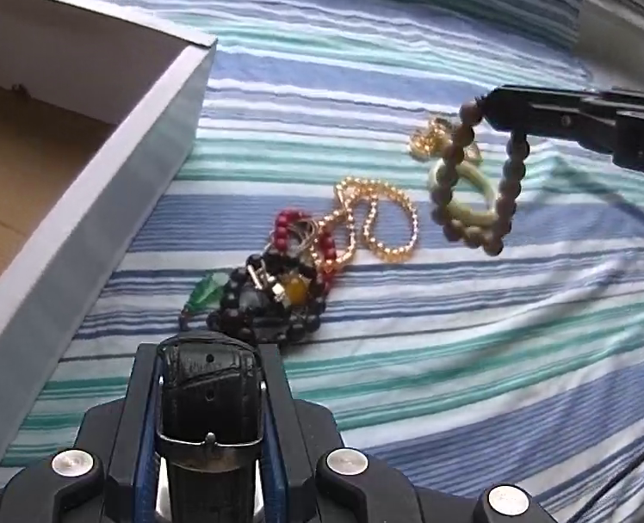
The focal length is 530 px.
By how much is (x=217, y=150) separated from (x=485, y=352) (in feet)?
0.882

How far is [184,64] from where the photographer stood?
317 mm

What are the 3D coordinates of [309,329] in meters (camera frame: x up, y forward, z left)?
(-0.044, 0.347, 0.007)

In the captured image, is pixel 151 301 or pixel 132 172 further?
pixel 151 301

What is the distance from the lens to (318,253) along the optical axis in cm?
39.5

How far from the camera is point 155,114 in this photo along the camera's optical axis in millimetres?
280

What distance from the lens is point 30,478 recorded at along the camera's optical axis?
0.070 meters

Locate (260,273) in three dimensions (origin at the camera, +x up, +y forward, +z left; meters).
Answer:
(-0.008, 0.339, 0.039)

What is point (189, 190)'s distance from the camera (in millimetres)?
390

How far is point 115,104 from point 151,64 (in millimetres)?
54

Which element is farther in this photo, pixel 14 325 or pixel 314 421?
pixel 14 325

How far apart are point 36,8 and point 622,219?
2.223 ft

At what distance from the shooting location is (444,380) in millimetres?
367

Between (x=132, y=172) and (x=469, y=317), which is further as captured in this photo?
(x=469, y=317)

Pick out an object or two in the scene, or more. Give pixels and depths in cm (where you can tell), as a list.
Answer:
- brown wooden bead bracelet (475, 190)
- metal buckle (208, 430): 9.8 cm

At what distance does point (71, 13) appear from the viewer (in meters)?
0.325

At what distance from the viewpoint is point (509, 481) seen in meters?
0.334

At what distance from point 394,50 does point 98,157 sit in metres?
0.505
